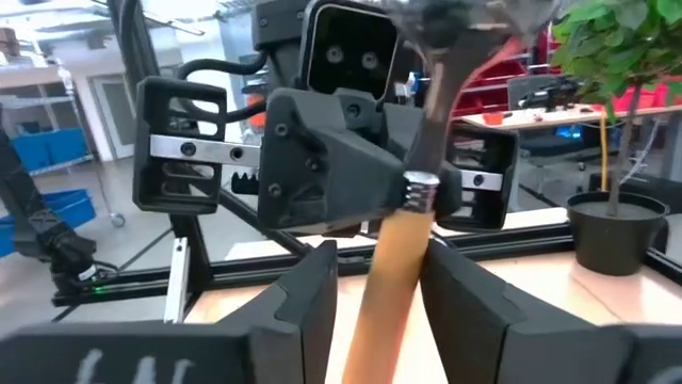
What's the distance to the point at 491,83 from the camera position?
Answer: 3.470 metres
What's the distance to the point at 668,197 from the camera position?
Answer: 2.177 metres
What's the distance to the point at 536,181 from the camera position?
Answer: 3.052 metres
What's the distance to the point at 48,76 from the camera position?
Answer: 3.797 metres
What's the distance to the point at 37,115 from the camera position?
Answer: 3.736 metres
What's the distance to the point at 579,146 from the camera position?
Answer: 2.888 metres
